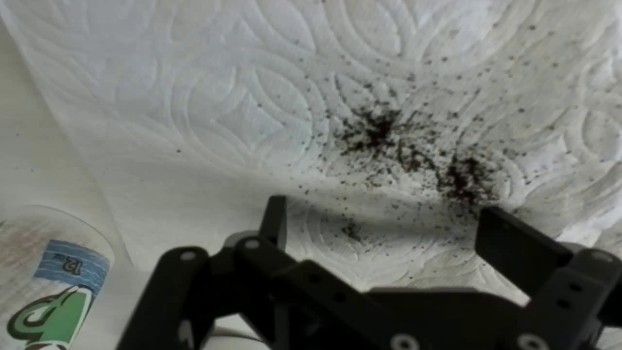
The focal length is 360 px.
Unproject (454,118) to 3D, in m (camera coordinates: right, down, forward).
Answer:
(0.049, -0.020, 0.125)

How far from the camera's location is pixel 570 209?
0.141 metres

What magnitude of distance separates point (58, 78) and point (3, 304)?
99 millimetres

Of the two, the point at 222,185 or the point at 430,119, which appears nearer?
the point at 430,119

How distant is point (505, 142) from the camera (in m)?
0.127

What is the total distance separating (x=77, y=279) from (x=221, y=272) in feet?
0.394

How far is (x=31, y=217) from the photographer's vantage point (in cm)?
18.2

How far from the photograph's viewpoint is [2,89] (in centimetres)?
14.5

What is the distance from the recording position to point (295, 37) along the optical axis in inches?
4.48

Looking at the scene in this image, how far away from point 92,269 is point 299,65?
0.163 meters

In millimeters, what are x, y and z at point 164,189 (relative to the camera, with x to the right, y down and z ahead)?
(-72, 6, 172)

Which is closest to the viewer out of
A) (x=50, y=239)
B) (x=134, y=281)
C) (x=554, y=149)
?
(x=554, y=149)

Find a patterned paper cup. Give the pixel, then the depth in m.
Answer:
(58, 272), 0.175 m

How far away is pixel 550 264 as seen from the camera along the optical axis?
0.320ft

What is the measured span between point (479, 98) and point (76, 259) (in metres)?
0.202

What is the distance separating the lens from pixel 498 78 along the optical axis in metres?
0.113

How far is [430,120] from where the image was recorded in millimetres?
126

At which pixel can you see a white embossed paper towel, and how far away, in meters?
(219, 97), 0.132 meters

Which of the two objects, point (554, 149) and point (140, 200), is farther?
point (140, 200)
